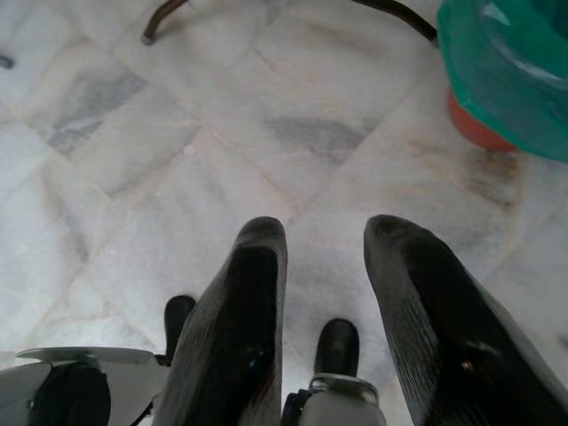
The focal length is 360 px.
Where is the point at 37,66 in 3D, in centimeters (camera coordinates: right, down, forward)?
(-61.6, -35.6, 88.8)

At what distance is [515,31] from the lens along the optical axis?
0.40 metres

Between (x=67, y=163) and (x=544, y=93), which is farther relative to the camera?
(x=67, y=163)

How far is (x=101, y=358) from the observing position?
35.4 cm

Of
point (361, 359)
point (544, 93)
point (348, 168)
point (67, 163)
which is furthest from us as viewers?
point (67, 163)

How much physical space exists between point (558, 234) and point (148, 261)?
757 mm

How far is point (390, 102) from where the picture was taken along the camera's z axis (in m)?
0.70

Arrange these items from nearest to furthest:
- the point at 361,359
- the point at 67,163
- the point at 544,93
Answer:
1. the point at 544,93
2. the point at 361,359
3. the point at 67,163

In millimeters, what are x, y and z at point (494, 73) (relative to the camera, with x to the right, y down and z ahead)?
(253, -163, 427)

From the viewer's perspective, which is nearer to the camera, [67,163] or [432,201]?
[432,201]

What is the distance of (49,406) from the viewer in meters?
0.28

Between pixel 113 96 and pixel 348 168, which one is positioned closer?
pixel 348 168

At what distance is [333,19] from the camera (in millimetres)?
767

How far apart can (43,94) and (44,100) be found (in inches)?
0.71

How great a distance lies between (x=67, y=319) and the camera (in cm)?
72.5

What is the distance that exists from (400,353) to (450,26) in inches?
20.84

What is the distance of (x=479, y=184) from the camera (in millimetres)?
651

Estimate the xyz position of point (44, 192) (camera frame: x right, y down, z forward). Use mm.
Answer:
(-539, -37, 800)

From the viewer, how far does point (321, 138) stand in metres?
0.71

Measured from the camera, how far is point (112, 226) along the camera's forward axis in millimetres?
748

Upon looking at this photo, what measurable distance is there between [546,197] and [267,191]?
50.3 centimetres

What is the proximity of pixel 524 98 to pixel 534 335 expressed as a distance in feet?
1.33

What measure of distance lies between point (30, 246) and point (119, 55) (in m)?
0.48
